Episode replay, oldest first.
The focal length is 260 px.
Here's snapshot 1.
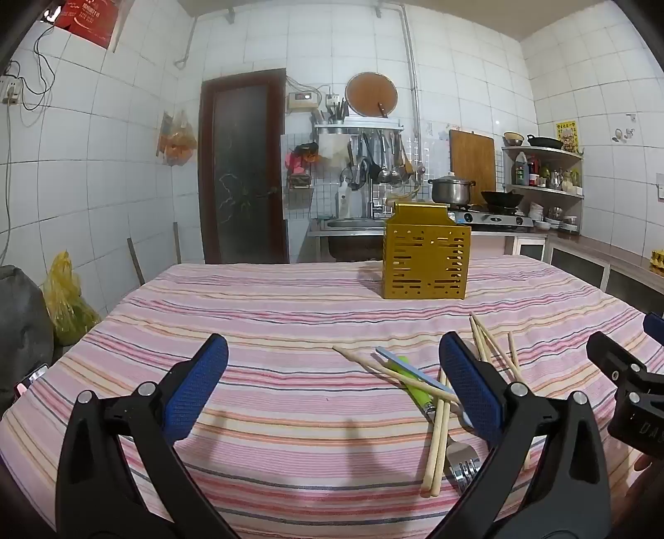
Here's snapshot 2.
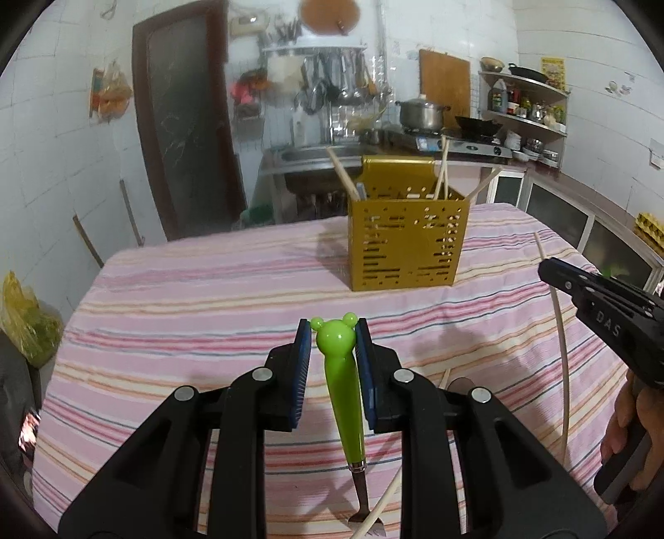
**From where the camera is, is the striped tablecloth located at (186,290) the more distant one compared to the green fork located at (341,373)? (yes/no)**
yes

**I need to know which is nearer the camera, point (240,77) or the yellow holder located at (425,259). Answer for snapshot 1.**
the yellow holder located at (425,259)

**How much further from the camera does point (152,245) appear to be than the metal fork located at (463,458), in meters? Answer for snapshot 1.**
around 1.28 meters

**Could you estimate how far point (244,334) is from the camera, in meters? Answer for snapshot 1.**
around 0.32 meters

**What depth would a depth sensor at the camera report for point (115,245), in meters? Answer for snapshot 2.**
around 1.20 meters

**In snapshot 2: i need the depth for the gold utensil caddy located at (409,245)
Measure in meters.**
around 0.31 meters

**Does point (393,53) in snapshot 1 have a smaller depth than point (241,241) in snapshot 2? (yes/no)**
no

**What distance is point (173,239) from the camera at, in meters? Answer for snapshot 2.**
around 1.63 meters

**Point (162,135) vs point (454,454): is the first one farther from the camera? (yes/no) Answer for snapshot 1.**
yes

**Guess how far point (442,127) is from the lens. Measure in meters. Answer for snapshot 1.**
around 1.59 meters

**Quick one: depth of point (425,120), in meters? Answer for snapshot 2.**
around 1.10 meters

